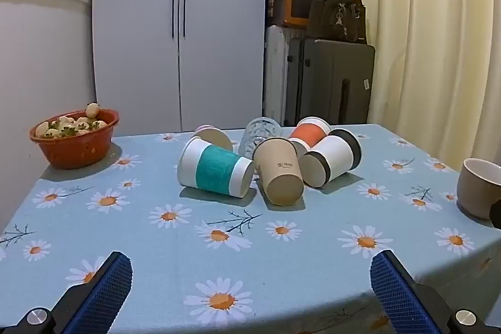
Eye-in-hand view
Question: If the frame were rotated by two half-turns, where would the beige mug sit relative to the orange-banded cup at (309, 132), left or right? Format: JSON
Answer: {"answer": "right"}

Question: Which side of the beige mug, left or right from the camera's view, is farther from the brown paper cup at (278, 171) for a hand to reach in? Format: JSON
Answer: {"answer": "right"}

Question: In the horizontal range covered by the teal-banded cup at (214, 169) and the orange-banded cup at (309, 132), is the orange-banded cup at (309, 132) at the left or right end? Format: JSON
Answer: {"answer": "right"}

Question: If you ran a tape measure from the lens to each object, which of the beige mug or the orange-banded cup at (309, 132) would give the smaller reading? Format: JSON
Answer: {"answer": "the beige mug"}

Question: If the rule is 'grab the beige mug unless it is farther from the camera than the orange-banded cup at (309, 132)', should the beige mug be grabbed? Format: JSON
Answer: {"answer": "yes"}

